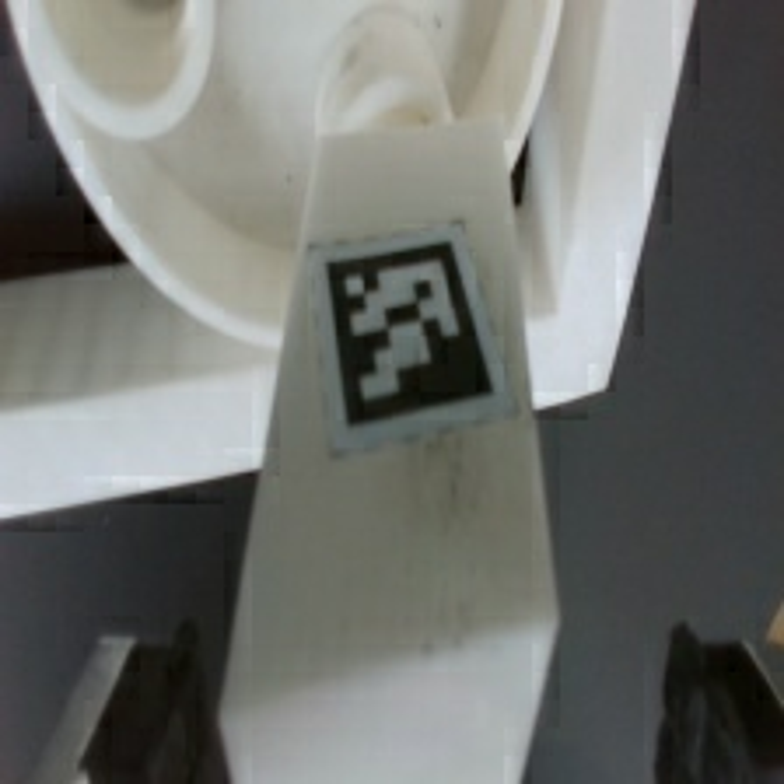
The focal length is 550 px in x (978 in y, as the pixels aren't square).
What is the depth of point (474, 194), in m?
0.093
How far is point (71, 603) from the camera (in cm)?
20.1
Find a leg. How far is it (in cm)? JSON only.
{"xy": [404, 526], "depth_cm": 6.3}
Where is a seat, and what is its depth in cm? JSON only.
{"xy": [194, 194], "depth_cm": 13.4}
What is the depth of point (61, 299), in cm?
14.4
